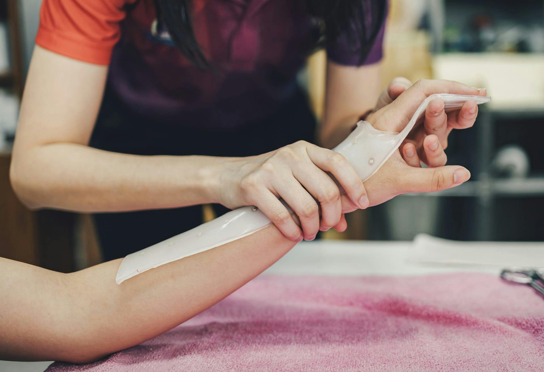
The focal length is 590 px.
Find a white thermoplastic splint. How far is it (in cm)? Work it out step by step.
Pixel: (251, 219)
Opposite edges: (115, 279), (488, 97)
Apparent size = sqrt((488 - 115)^2 + (279 - 97)^2) = 415 px
Real size: about 38.0 cm
Distance = focal length * real size / apparent size = 590 * 38.0 / 415 = 54.0 cm
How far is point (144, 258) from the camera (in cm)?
54.3
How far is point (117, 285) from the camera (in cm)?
54.5
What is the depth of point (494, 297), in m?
0.636
